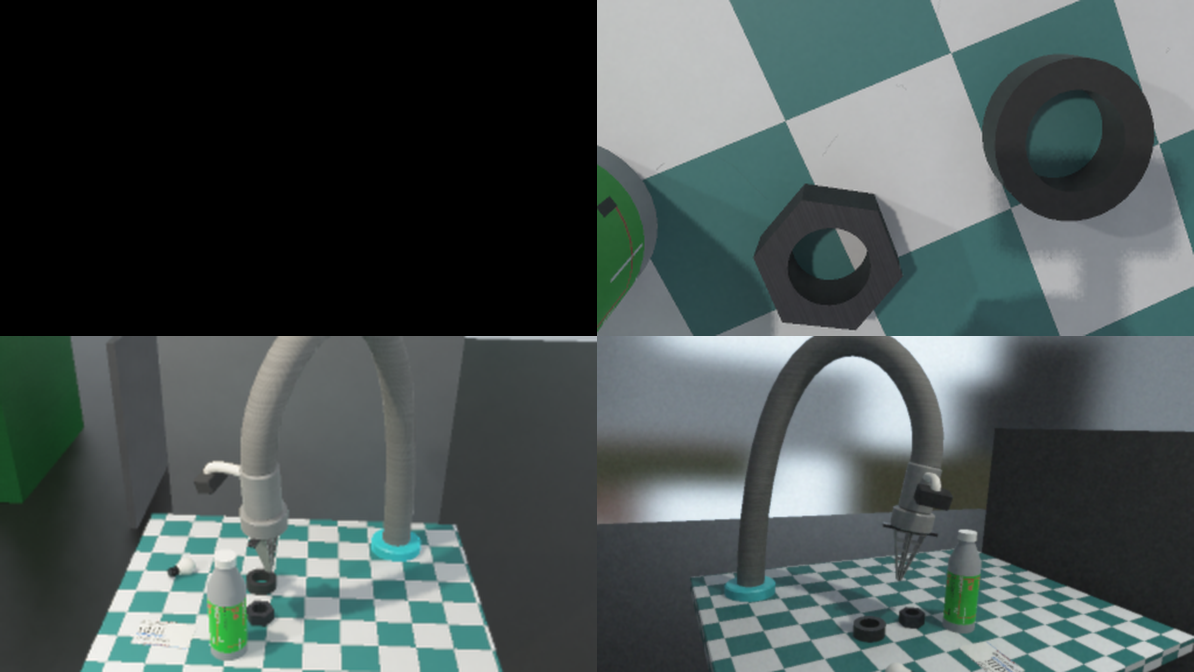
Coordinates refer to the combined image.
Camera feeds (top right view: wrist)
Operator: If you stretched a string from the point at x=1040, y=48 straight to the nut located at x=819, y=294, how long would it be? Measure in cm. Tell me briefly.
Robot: Around 10.5 centimeters, point to point.
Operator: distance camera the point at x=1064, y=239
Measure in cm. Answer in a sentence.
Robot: That's 23.2 centimeters.
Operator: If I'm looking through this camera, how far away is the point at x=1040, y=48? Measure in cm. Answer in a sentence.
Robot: I'd say 21.6 centimeters.
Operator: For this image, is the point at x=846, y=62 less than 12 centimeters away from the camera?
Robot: no
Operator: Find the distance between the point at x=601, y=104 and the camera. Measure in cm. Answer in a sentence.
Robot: The depth is 21.0 centimeters.
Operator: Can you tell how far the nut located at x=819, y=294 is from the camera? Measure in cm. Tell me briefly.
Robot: Roughly 21.5 centimeters.
